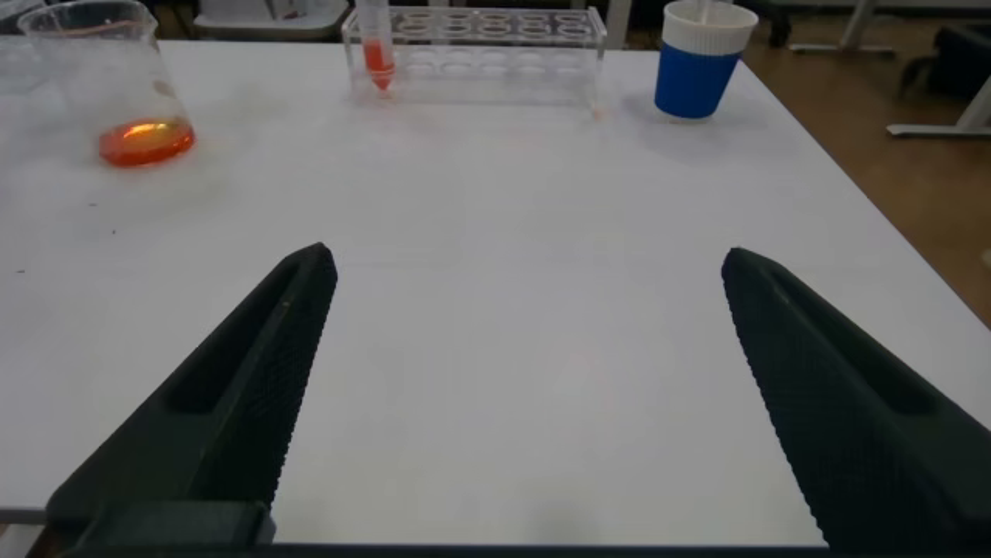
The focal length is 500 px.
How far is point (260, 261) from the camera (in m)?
0.337
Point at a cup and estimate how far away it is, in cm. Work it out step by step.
Location: (703, 47)
Edge pixels: (661, 55), (736, 64)
Size in pixels = √((736 - 661)² + (64 - 55)²) = 76 px
True size ≈ 6.5 cm
Distance from the camera = focal length × true size / size in pixels = 500 × 6.5 / 76 = 42.8 cm
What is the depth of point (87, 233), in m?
0.353
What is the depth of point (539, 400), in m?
0.264
